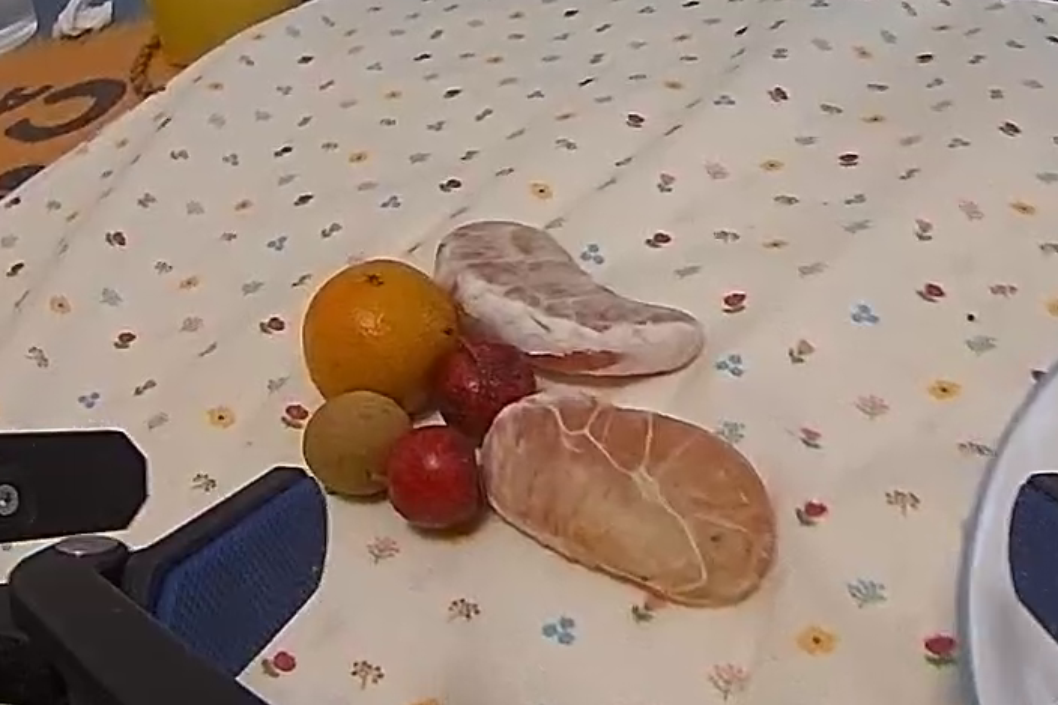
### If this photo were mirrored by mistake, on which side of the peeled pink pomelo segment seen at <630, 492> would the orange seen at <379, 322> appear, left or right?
right

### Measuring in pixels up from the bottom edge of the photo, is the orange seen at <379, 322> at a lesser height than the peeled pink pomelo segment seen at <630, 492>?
no

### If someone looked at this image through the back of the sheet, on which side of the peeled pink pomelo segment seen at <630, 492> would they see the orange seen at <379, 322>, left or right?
right

